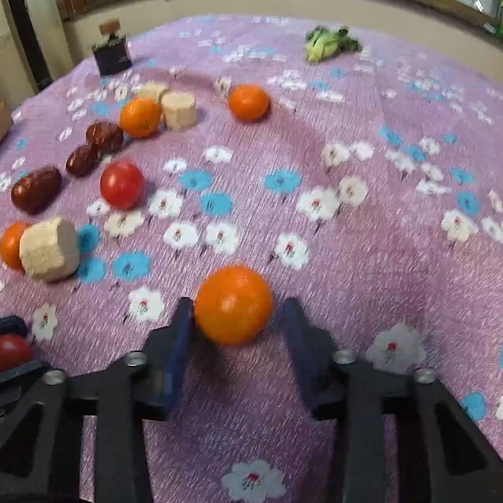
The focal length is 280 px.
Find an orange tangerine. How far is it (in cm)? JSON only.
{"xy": [233, 304], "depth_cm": 10.6}
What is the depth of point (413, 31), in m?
0.767
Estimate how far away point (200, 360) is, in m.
0.117
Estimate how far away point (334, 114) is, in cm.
22.6
